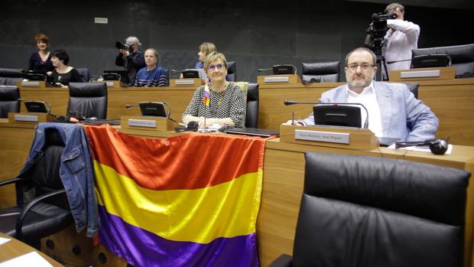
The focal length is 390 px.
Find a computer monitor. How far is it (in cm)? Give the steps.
Location: (337, 115)
Opposite edges: (313, 113), (360, 117)
Size in the image = √((360 − 313)² + (117 − 113)²) = 47 px
Actual size ≈ 22.2 cm
Distance = focal length × actual size ÷ size in the image = 390 × 22.2 ÷ 47 = 184.2 cm
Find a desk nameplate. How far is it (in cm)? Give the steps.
Location: (147, 123)
Opposite edges: (121, 122), (175, 125)
Size in the image = √((175 − 121)² + (125 − 122)²) = 54 px
Actual size ≈ 33.1 cm
Distance = focal length × actual size ÷ size in the image = 390 × 33.1 ÷ 54 = 239.1 cm
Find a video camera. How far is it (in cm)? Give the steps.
Location: (378, 31)
Opposite edges: (371, 50), (384, 14)
Size in the image = √((384 − 371)² + (50 − 14)²) = 38 px
Actual size ≈ 37.0 cm
Distance = focal length × actual size ÷ size in the image = 390 × 37.0 ÷ 38 = 379.7 cm
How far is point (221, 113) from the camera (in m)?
3.073
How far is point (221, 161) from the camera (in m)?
2.075
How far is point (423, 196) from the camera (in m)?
1.304
